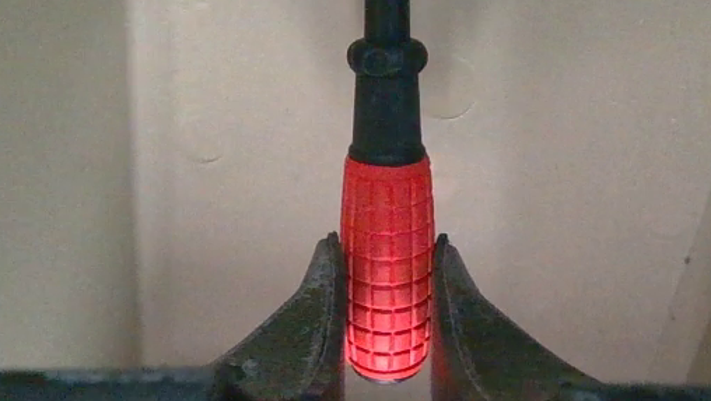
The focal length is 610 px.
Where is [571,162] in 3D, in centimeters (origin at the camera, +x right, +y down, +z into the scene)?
(6.7, -1.2, 18.1)

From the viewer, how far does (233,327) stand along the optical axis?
0.742 feet

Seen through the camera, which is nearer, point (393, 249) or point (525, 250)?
point (393, 249)

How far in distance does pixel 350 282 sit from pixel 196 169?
3.67 inches

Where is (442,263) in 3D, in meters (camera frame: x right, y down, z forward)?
(0.018, 0.013, 0.125)

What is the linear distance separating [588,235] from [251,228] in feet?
0.367

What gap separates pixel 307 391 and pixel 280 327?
0.026 m

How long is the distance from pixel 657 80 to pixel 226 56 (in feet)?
0.420

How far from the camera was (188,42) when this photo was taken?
186 millimetres

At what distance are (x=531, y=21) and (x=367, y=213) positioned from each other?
8.3cm

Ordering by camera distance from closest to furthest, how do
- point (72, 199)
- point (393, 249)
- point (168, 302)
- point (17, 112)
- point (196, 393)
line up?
1. point (196, 393)
2. point (393, 249)
3. point (17, 112)
4. point (72, 199)
5. point (168, 302)

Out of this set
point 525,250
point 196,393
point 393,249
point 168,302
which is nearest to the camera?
point 196,393

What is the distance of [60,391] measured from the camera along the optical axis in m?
0.036

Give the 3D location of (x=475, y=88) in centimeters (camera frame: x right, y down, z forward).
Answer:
(3.6, -3.4, 17.8)

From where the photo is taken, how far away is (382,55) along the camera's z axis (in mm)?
116

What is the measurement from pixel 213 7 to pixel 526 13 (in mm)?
92

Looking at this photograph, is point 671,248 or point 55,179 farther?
point 671,248

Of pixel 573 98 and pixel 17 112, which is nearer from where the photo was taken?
pixel 17 112

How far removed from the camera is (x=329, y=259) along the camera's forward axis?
0.128 m

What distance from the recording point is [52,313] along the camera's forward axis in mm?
172

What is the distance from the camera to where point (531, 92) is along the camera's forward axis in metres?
0.175

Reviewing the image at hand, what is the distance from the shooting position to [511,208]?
190mm

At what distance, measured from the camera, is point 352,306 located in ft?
0.430
